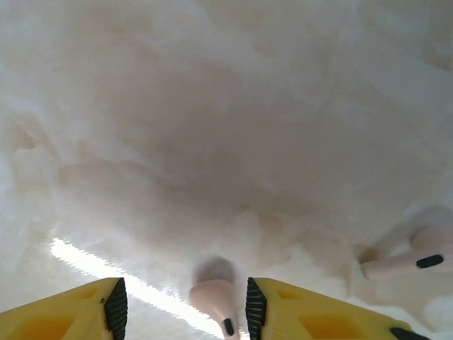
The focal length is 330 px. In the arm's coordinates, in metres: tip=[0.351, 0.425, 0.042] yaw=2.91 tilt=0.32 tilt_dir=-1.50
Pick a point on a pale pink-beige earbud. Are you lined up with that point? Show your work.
Pale pink-beige earbud: at (212, 297)
Spot straight below the gripper: (195, 253)
Gap right in the image ≈ 0.006 m
Gap up in the image ≈ -0.017 m
Image right, in the arm's axes = (cos(yaw), sin(yaw)) = (cos(2.91), sin(2.91)) = (-0.973, 0.230)
Image up, in the arm's axes = (-sin(yaw), cos(yaw)) = (-0.230, -0.973)
Move = gap right * image right + gap up * image up = 0.006 * (-0.973, 0.230) + (-0.017) * (-0.230, -0.973) = (-0.002, 0.018) m
Target = tip + move = (0.351, 0.425) + (-0.002, 0.018) = (0.349, 0.443) m
Distance to move = sqrt((-0.002)^2 + 0.018^2) = 0.018 m
Lined up (within 0.02 m)? 0.018 < 0.02, so yes
